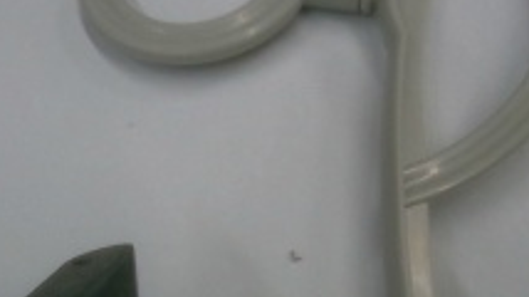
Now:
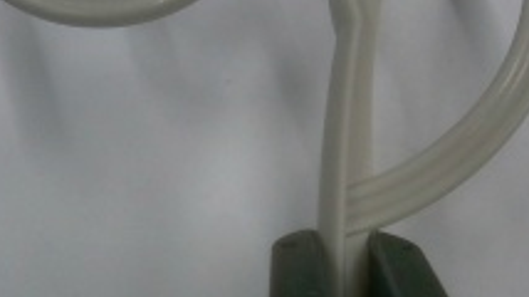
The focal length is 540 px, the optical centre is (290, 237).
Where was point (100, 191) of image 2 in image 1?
[10, 263]
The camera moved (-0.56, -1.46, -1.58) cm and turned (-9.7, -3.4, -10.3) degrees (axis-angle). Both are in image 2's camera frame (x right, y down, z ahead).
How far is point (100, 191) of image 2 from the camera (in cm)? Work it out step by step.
In image 1: (10, 263)
Lens distortion: small
Corrected for the turn = (10, 263) rotated by (9.7, 3.4, 10.3) degrees = (54, 125)
Parallax in y = 125 - 191 = -66 px
Pixels from centre = 125 - 237 = -112 px
Depth = (focal length × move down - pixels from centre × move ahead) / parallax = (540 × (-1.46) - (-112) × (-1.58)) / (-66) = (-788.4 - 176.96) / (-66) = -965.36 / (-66) = 14.6 cm
